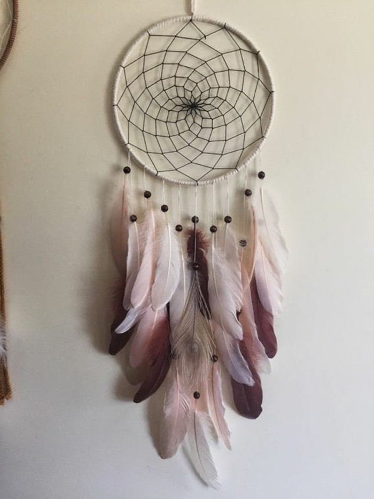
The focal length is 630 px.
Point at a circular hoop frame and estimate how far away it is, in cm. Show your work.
Position in the image: (117, 84)
Endpoints: (175, 18), (209, 183)
Span in pixels = √((209 - 175)² + (183 - 18)²) = 168 px
Real span ≈ 19.8 cm
Depth = focal length × real span / span in pixels = 630 × 19.8 / 168 = 74.2 cm
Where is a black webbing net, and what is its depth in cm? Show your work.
Position in the image: (192, 100)
Endpoints: (184, 20), (202, 180)
Span in pixels = √((202 - 184)² + (180 - 20)²) = 161 px
Real span ≈ 19.2 cm
Depth = focal length × real span / span in pixels = 630 × 19.2 / 161 = 75.1 cm
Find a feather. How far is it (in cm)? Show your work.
Position in the image: (193, 336)
Endpoints: (191, 382), (194, 271)
Span in pixels = √((194 - 191)² + (382 - 271)²) = 111 px
Real span ≈ 13.5 cm
Depth = focal length × real span / span in pixels = 630 × 13.5 / 111 = 76.6 cm
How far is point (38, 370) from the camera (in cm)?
79.1
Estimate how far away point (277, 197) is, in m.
0.766
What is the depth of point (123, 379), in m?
0.788
